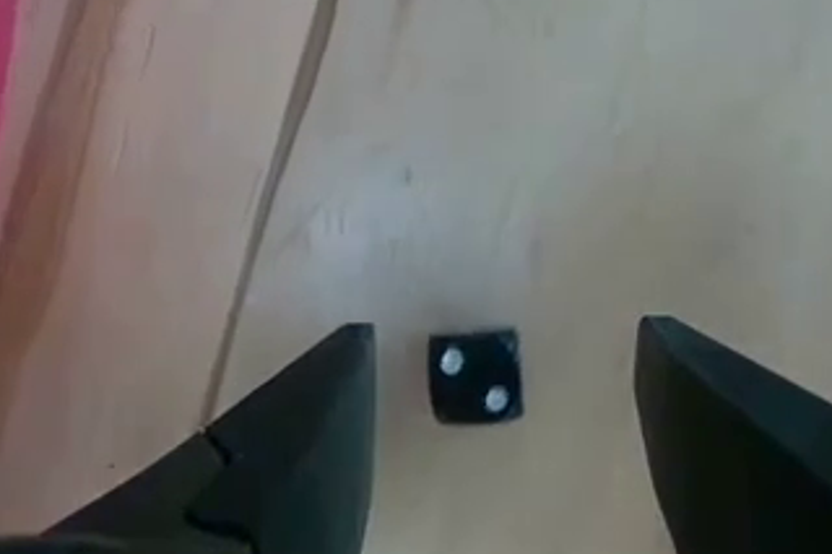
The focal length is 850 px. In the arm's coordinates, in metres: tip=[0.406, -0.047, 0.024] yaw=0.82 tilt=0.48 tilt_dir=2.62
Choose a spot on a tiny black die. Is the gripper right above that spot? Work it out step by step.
Tiny black die: at (474, 378)
Where the gripper would land: (525, 364)
Gap right in the picture ~ -0.008 m
Gap up in the picture ~ -0.002 m
Picture right, in the arm's axes = (cos(yaw), sin(yaw)) = (cos(0.82), sin(0.82)) = (0.682, 0.731)
Picture up, in the arm's axes = (-sin(yaw), cos(yaw)) = (-0.731, 0.682)
Move = gap right * picture right + gap up * picture up = -0.008 * (0.682, 0.731) + (-0.002) * (-0.731, 0.682) = (-0.004, -0.007) m
Target = tip + move = (0.406, -0.047) + (-0.004, -0.007) = (0.402, -0.054) m
Distance to move = sqrt((-0.004)**2 + (-0.007)**2) = 0.008 m
Lined up (within 0.02 m)? 0.008 < 0.02, so yes
